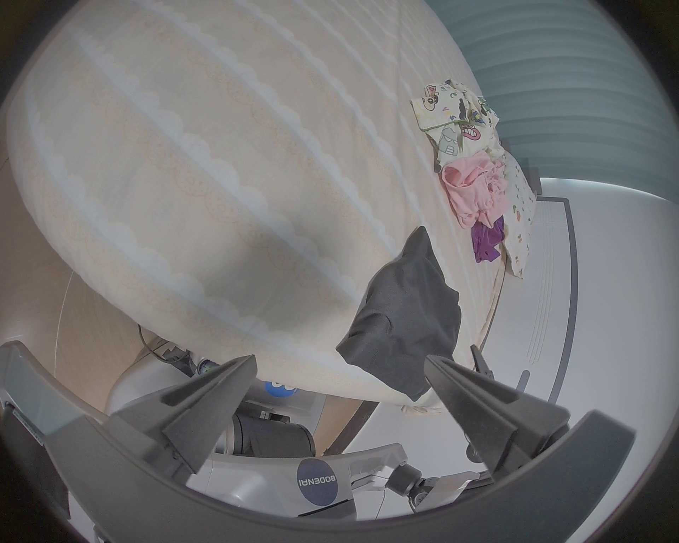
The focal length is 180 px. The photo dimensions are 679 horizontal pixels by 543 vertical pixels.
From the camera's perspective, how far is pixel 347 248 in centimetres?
18.1

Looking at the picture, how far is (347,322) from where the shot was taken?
193 millimetres

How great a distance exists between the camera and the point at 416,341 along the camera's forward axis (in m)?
0.24

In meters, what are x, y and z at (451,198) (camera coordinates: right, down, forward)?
(0.210, -0.136, 0.296)

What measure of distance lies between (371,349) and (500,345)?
35.49 inches

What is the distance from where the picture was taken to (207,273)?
0.367ft

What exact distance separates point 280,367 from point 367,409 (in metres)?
1.02

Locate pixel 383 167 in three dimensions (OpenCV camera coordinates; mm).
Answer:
(52, -121, 193)

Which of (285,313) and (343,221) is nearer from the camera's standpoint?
(285,313)

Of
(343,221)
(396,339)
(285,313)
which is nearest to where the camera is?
(285,313)

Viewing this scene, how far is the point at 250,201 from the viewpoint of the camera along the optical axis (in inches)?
4.79

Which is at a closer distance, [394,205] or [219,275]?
[219,275]

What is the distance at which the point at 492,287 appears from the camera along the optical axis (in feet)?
2.34

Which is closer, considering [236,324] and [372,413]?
[236,324]

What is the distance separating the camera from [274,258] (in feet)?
0.46

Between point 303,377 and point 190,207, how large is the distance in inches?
7.35

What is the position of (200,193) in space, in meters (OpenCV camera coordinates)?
(-0.094, -0.053, 0.100)

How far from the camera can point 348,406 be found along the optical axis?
0.88 meters

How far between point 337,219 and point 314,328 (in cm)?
10.5

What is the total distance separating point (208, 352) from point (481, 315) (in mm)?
894

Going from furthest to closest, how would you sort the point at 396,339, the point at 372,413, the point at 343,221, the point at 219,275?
1. the point at 372,413
2. the point at 396,339
3. the point at 343,221
4. the point at 219,275

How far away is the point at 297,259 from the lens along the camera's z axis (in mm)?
151
